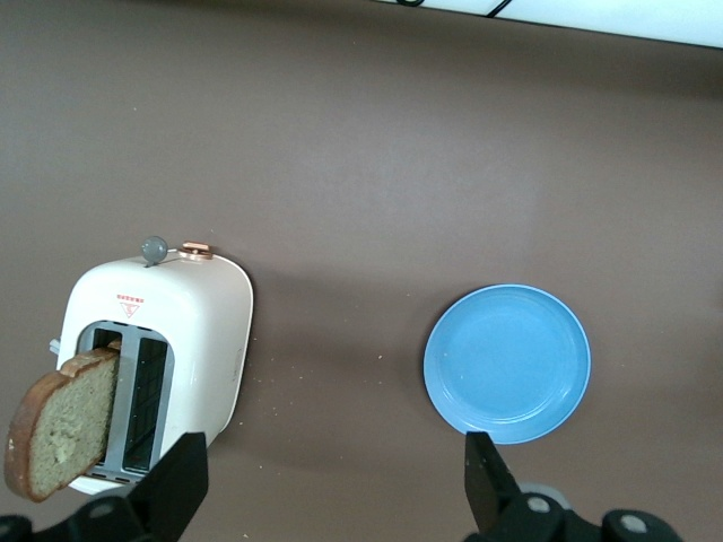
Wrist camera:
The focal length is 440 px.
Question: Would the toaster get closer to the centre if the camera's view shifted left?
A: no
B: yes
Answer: B

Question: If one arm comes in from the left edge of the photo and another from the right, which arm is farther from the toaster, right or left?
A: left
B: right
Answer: B

